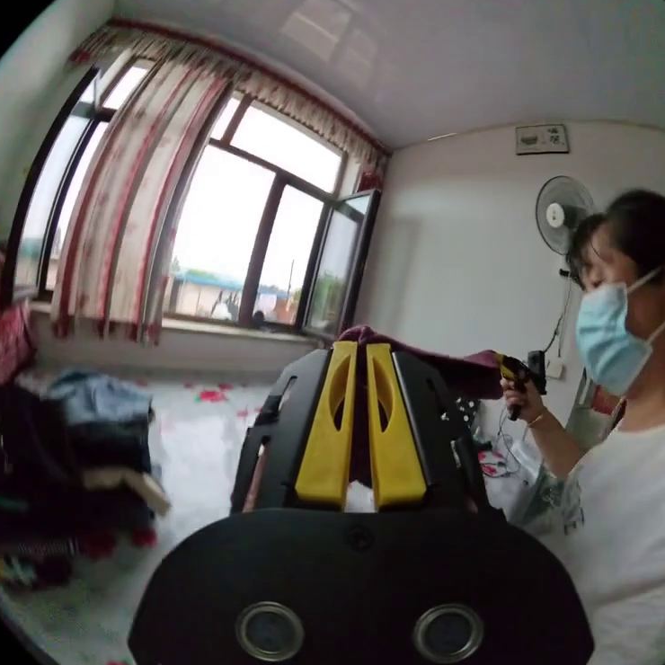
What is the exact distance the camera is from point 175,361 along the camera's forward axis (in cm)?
195.5

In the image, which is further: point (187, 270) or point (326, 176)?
point (326, 176)

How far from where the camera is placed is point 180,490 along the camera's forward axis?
81.7 cm

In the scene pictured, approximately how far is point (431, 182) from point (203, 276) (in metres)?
2.512

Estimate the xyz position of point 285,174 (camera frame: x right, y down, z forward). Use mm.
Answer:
(-565, -1743, 2512)

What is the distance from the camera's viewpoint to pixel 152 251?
1.665 m

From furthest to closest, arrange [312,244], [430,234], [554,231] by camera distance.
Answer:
[312,244] → [430,234] → [554,231]

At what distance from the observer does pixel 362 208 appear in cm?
258.8

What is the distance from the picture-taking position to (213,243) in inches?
88.60

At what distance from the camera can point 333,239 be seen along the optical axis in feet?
9.570

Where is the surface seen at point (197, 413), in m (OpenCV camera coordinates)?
(-0.889, 0.510, 1.479)

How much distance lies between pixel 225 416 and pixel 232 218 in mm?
1854

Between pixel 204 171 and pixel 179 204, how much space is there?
0.537 metres

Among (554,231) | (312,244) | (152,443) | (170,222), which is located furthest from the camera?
(312,244)

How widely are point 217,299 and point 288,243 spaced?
1.007m

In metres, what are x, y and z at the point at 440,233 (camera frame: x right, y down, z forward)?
(1.028, -0.981, 2.211)

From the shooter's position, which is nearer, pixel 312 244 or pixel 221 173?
pixel 221 173

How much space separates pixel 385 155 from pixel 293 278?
6.498 feet

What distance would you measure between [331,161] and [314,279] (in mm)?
1546

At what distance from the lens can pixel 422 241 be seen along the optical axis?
7.716 ft

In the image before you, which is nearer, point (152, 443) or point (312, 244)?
point (152, 443)

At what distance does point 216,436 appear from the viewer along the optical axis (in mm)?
1303

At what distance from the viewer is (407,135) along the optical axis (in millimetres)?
2440
